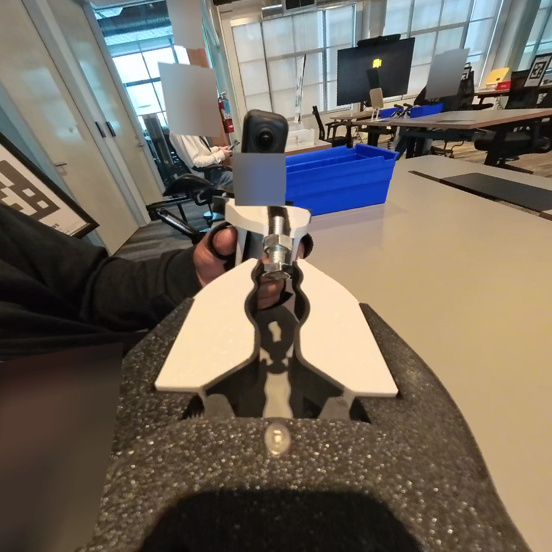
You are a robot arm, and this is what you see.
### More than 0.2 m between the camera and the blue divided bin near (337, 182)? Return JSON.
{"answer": true}

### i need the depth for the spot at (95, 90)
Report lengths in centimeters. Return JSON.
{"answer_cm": 271.3}

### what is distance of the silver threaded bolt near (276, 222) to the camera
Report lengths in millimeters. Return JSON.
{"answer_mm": 139}

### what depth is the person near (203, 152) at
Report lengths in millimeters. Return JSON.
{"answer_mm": 1814}

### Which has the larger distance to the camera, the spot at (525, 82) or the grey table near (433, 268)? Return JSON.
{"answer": "spot at (525, 82)"}

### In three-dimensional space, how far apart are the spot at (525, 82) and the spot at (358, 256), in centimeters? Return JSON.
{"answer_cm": 449.8}

